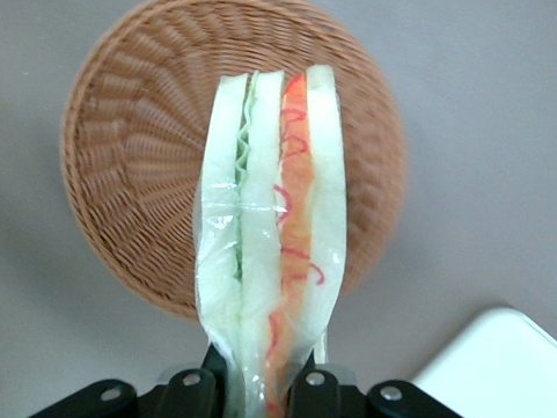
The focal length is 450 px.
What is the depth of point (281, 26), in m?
0.359
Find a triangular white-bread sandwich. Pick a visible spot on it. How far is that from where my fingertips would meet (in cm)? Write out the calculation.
Where the fingertips would meet: pixel (267, 343), depth: about 16.3 cm
Triangular white-bread sandwich: pixel (269, 263), depth: about 13.4 cm
Ahead = object depth - fingertip depth = 13.4 - 16.3 = -2.9 cm
Right of the fingertips: about 0.3 cm
Down from the fingertips: about -3.3 cm
Total distance = sqrt(ahead^2 + right^2 + down^2) = sqrt((-2.9)^2 + 0.3^2 + (-3.3)^2) = 4.4 cm
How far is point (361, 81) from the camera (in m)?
0.352
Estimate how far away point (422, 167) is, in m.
0.415
